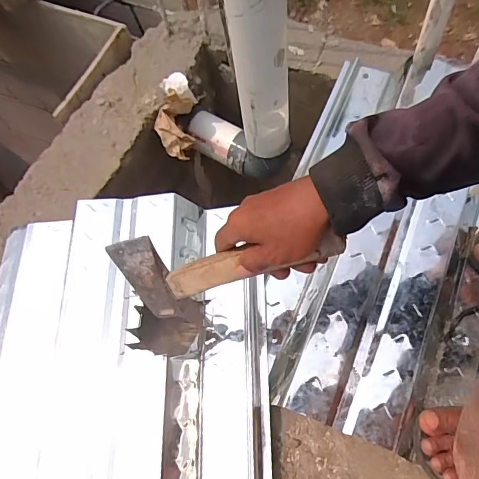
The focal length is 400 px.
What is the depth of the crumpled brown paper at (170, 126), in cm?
70.5
